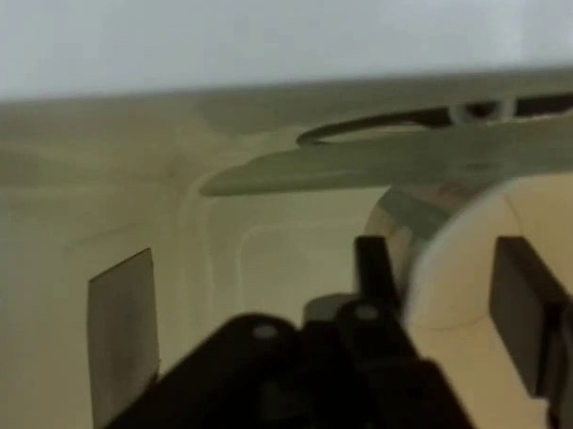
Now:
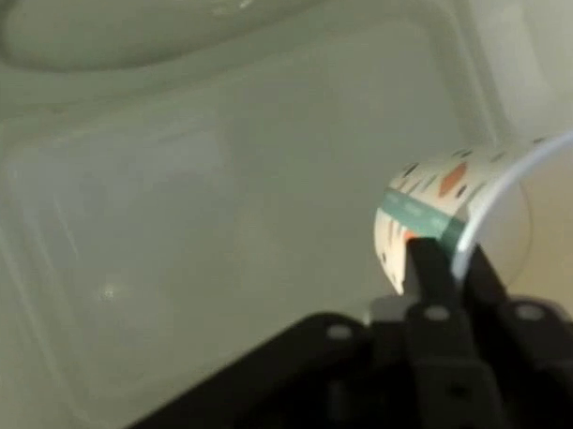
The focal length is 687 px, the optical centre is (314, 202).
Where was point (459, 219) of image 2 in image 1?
moved
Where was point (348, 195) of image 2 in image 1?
hidden
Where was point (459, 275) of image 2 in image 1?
on the gripper
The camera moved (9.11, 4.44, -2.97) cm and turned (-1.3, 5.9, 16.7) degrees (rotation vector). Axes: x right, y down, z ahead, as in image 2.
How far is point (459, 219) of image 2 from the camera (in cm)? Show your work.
Same point in image 1: it moved, so can't triangulate
Estimated depth: about 15.7 cm
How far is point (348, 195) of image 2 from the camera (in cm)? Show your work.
Same point in image 1: hidden, so can't triangulate
Estimated depth: about 46.4 cm
